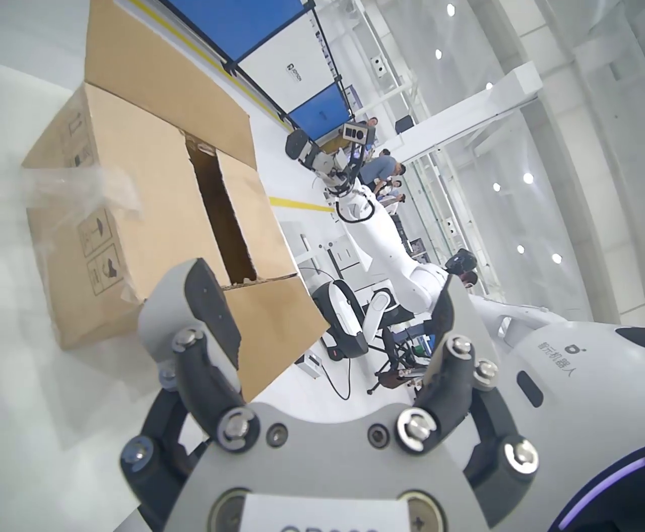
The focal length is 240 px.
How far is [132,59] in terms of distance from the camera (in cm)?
25.5

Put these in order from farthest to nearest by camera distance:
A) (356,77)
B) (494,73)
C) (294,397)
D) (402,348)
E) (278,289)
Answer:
(356,77), (494,73), (402,348), (294,397), (278,289)

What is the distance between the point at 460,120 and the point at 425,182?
5.828 feet

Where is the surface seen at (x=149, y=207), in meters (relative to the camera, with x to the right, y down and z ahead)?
(-0.178, -0.058, 0.231)

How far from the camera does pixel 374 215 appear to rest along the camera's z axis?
23.71 inches

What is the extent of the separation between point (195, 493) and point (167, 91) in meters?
0.417

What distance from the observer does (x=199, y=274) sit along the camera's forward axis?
3.82 inches

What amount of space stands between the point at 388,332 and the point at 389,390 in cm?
117.0

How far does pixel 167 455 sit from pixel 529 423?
419mm

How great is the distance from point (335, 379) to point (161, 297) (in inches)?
90.94

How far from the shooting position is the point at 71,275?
22.3cm

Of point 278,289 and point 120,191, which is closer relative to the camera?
point 120,191

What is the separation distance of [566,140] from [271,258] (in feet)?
19.569

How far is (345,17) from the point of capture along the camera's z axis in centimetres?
474.4

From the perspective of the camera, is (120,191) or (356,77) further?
(356,77)

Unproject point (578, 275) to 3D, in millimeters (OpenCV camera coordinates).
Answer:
(5228, 198, 4722)

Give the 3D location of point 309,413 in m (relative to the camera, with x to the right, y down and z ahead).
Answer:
(-0.138, 1.046, 1.681)

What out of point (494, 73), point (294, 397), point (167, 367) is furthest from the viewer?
point (494, 73)

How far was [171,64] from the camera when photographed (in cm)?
30.9

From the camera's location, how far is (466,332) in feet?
0.292

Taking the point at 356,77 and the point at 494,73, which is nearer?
the point at 494,73

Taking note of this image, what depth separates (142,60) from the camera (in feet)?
0.876

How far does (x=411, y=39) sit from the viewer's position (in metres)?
5.191
